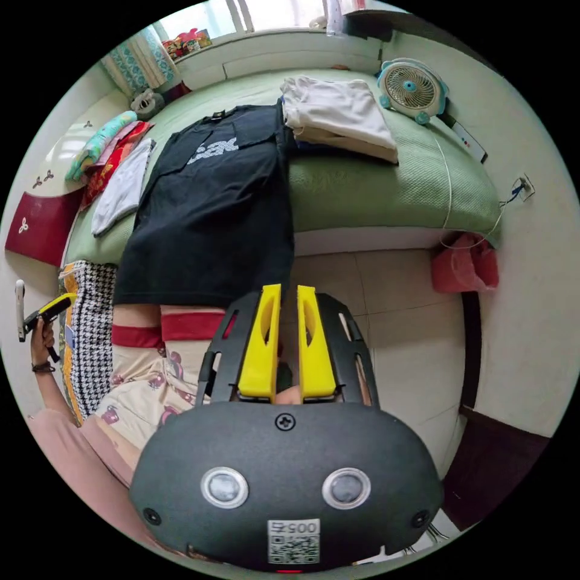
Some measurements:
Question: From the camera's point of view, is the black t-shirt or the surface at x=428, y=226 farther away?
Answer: The surface at x=428, y=226.

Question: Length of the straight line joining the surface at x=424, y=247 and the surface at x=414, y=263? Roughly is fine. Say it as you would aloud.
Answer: Eleven centimetres.

